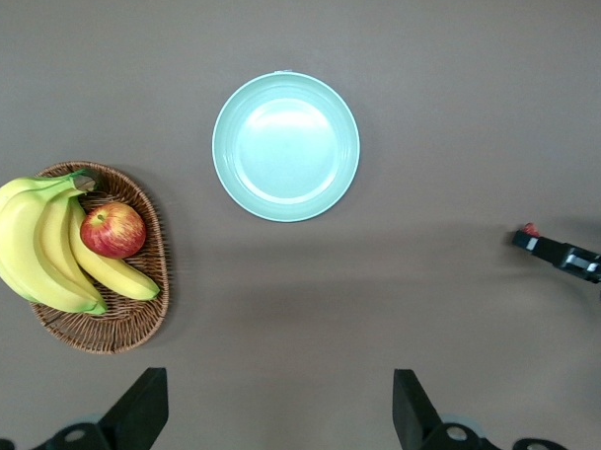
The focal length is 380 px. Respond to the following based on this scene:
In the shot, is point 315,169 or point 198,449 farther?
point 198,449

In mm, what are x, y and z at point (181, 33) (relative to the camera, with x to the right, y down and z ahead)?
(-159, -256, 513)

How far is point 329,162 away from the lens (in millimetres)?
533

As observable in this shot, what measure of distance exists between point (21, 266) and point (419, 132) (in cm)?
53.2

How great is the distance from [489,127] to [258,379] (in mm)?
507

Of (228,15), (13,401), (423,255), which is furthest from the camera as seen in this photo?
(13,401)

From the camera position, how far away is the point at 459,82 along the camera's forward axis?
1.703 ft

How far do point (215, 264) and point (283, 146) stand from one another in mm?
199

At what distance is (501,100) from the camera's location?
52.2cm

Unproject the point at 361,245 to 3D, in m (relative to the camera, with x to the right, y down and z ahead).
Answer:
(0.089, 0.030, 0.559)

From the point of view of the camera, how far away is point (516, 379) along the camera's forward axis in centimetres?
59.1

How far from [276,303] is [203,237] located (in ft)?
0.479

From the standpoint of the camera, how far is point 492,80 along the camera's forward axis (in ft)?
1.699

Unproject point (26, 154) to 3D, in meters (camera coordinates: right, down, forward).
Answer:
(-0.387, -0.099, 0.542)

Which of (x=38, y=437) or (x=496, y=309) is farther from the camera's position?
(x=38, y=437)

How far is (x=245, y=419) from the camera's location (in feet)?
1.998

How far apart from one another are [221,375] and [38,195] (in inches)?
14.09

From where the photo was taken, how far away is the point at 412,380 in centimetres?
13.6

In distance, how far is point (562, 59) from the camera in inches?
20.18

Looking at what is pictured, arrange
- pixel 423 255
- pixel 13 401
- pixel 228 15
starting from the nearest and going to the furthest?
pixel 228 15, pixel 423 255, pixel 13 401

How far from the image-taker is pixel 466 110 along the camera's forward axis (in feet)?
1.723

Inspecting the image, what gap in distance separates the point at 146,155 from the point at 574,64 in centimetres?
60.1
